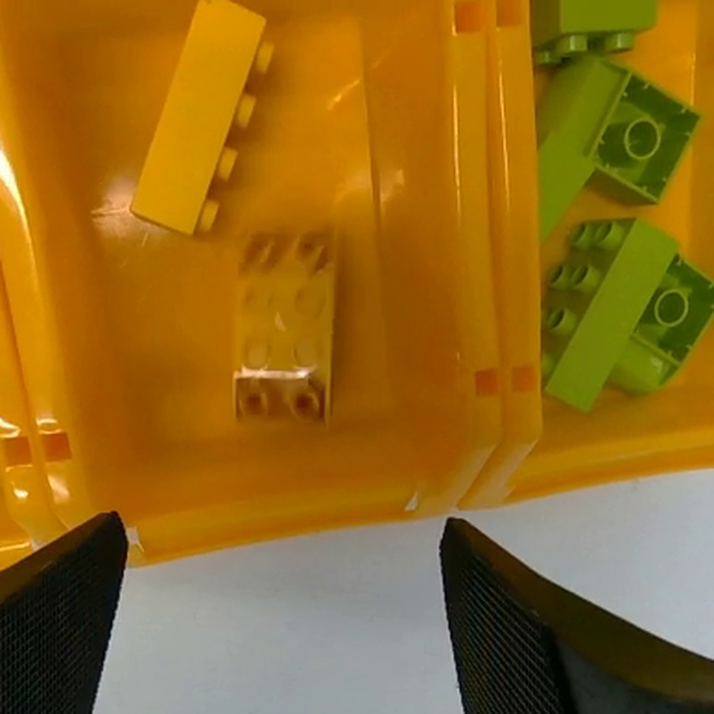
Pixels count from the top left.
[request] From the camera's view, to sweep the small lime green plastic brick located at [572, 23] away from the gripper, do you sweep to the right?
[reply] Yes.
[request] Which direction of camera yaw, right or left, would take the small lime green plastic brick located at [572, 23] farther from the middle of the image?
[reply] Left.
